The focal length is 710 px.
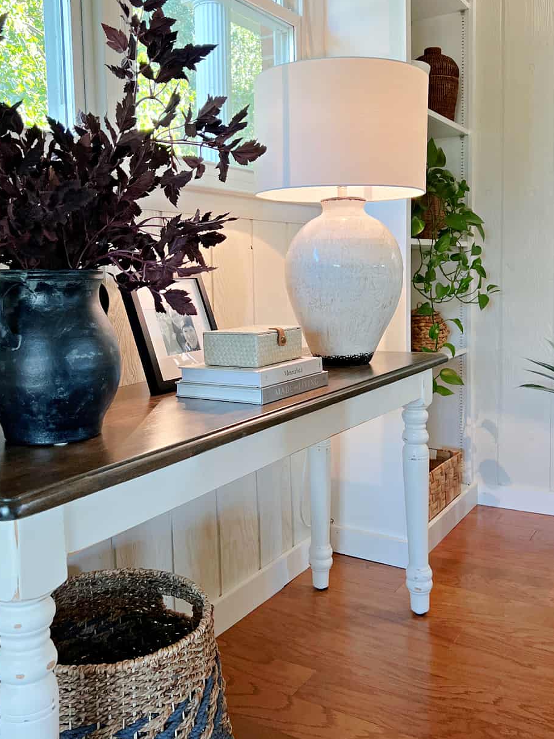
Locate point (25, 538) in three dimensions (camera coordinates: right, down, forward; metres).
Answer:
(-0.26, 0.18, 0.75)

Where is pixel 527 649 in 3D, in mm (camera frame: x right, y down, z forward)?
(590, 657, 1710)

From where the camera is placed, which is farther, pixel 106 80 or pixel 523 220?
pixel 523 220

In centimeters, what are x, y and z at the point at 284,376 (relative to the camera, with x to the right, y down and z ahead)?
(1, 1, 125)

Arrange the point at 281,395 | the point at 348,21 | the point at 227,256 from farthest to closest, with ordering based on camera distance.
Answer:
the point at 348,21 > the point at 227,256 > the point at 281,395

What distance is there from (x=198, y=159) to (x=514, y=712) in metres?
1.24

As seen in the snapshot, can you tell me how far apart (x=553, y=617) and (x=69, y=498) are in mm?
1517

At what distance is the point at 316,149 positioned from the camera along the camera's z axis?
1509 millimetres

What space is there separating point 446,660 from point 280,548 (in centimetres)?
57

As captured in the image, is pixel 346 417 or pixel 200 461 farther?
pixel 346 417

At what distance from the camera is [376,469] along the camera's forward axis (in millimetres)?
2222

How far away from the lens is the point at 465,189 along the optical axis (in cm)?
257

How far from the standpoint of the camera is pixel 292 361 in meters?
1.31

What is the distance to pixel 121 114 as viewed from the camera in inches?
35.9

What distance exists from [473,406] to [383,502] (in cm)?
79

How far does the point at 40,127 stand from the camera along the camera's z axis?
1.34 metres

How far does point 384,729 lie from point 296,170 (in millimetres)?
1151

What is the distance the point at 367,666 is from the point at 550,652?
0.44 meters

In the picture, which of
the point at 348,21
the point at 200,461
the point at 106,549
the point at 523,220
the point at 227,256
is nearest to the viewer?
the point at 200,461

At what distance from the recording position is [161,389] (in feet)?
4.40

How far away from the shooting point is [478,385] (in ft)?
9.26

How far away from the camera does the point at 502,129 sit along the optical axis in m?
2.65

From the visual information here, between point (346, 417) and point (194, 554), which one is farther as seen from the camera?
point (194, 554)
